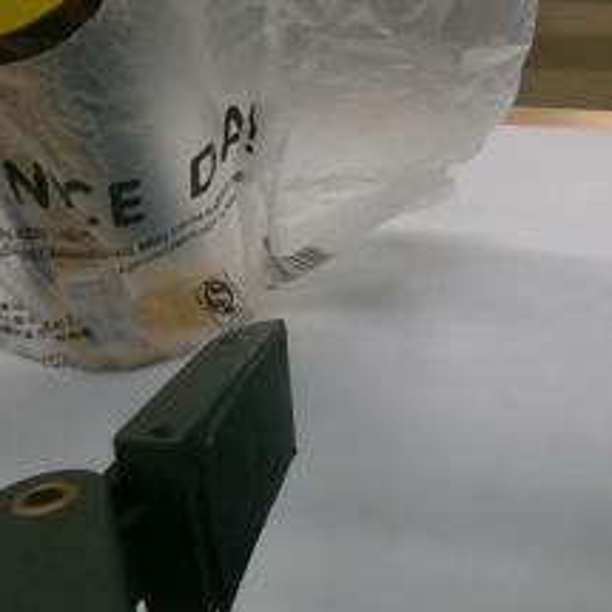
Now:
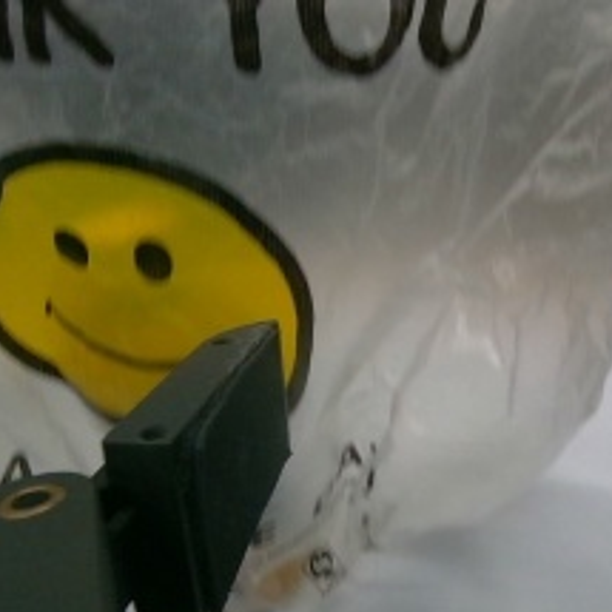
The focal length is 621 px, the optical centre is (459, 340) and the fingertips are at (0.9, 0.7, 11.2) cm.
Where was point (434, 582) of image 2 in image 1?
[347, 328]
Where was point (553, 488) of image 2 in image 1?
[486, 252]
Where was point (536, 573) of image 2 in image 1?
[463, 319]
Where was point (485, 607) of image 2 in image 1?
[407, 348]
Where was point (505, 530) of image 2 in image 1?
[427, 287]
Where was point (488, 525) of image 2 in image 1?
[407, 281]
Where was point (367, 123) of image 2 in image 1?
out of view
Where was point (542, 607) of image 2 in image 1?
[469, 346]
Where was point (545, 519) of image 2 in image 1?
[473, 278]
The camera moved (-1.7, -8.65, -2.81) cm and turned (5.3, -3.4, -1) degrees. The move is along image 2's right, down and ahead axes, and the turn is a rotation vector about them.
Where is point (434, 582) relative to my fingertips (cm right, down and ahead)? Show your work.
Match in image 1: (347, 328)
Lens distortion: small
Corrected for the turn = (347, 328) rotated by (-5.3, 3.4, 1) degrees = (384, 384)
Parallax in y = 384 - 582 = -198 px
Pixels from centre = 384 - 340 = 44 px
Depth = (focal length * move down - pixels from centre * move ahead) / parallax = (621 * (-8.65) - 44 * (-2.81)) / (-198) = (-5371.65 - (-123.64)) / (-198) = -5248.01 / (-198) = 26.5 cm
Right of the camera = (x - centre x) * depth / focal length = (434 - 459) * 26.5 / 621 = -1.1 cm
Down from the camera = (y - centre y) * depth / focal length = (582 - 340) * 26.5 / 621 = 10.3 cm
Offset = (right, down, depth) - fingertips = (-1.1, 10.3, 26.5) - (0.9, 0.7, 11.2) = (-2.0, 9.6, 15.3) cm
If I closed now, would that point be between the fingertips? no
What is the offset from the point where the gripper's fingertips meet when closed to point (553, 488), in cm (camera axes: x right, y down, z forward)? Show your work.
Match in image 1: (486, 252)
Lens distortion: small
Corrected for the turn = (486, 252) rotated by (-5.3, 3.4, 1) degrees = (524, 311)
Parallax in y = 311 - 488 = -177 px
Pixels from centre = 311 - 340 = -29 px
Depth = (focal length * move down - pixels from centre * move ahead) / parallax = (621 * (-8.65) - (-29) * (-2.81)) / (-177) = (-5371.65 - 81.49) / (-177) = -5453.14 / (-177) = 30.8 cm
Right of the camera = (x - centre x) * depth / focal length = (553 - 459) * 30.8 / 621 = 4.7 cm
Down from the camera = (y - centre y) * depth / focal length = (488 - 340) * 30.8 / 621 = 7.3 cm
Offset = (right, down, depth) - fingertips = (4.7, 7.3, 30.8) - (0.9, 0.7, 11.2) = (3.8, 6.6, 19.6) cm
If I closed now, would that point be between the fingertips? no
